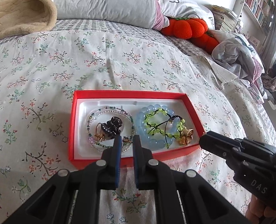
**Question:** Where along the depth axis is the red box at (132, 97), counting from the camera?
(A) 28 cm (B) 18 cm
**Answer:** (B)

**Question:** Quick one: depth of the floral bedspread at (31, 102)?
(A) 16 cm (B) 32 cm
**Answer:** (A)

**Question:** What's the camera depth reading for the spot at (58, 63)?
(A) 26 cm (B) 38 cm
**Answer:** (A)

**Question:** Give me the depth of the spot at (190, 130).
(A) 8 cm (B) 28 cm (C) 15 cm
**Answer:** (C)

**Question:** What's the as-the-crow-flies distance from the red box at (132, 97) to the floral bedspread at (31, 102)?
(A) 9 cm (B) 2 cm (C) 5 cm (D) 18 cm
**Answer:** (D)

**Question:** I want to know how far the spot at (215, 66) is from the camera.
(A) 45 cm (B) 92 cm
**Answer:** (A)

